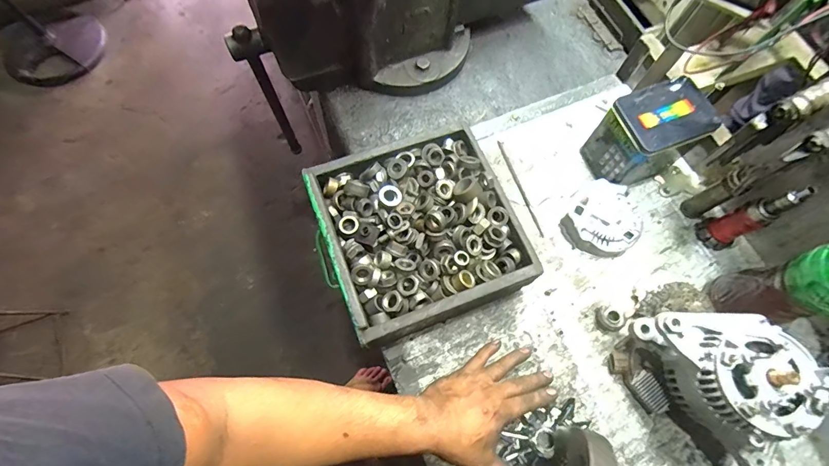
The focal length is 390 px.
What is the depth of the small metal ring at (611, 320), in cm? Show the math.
Edges: (595, 318), (628, 318)
Real size across the line of sight ≈ 4.7 cm
Size in pixels = 628 − 595 = 33 px
Depth = focal length × real size ÷ size in pixels = 390 × 4.7 ÷ 33 = 55.5 cm
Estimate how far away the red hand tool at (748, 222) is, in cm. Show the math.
Edges: (695, 236), (816, 189)
Real size across the line of sight ≈ 17.8 cm
Size in pixels = √((816 − 695)² + (236 − 189)²) = 130 px
Depth = focal length × real size ÷ size in pixels = 390 × 17.8 ÷ 130 = 53.4 cm
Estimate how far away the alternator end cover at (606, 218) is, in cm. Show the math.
Edges: (559, 222), (642, 222)
Real size across the line of sight ≈ 12.8 cm
Size in pixels = 642 − 559 = 83 px
Depth = focal length × real size ÷ size in pixels = 390 × 12.8 ÷ 83 = 60.1 cm
